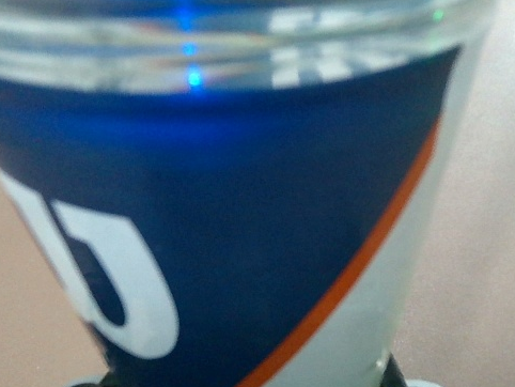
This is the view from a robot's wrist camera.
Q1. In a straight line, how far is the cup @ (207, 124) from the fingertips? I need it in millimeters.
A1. 119 mm

